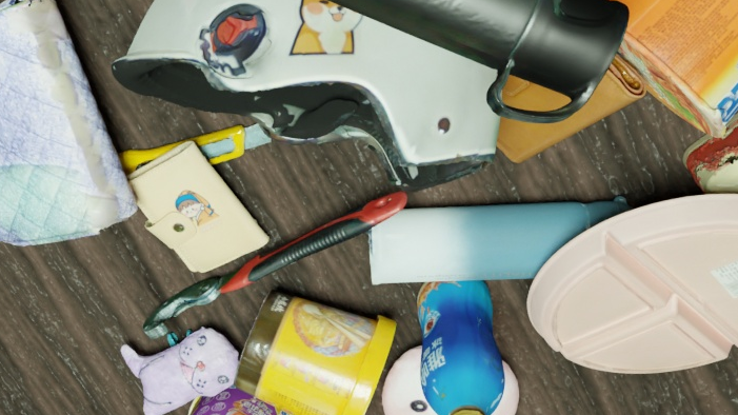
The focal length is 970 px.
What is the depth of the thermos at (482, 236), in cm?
79.9
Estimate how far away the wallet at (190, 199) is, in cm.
83.6
